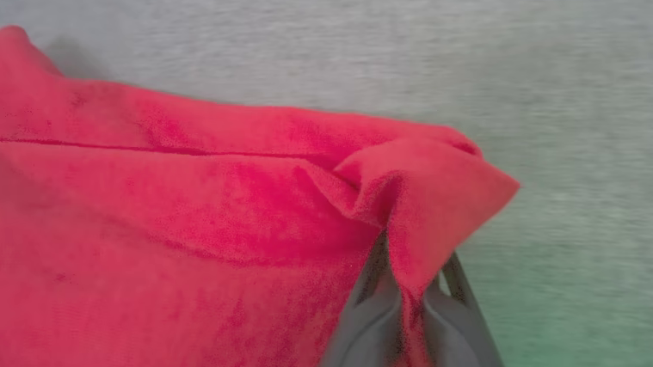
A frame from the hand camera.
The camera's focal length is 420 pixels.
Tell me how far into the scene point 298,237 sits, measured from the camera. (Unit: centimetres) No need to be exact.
13 cm

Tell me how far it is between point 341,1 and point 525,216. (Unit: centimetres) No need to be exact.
10 cm

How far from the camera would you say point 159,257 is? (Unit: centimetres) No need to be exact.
14 cm

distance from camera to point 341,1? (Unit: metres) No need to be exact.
0.16 m

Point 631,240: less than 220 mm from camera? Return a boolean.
true

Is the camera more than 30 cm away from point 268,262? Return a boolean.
false

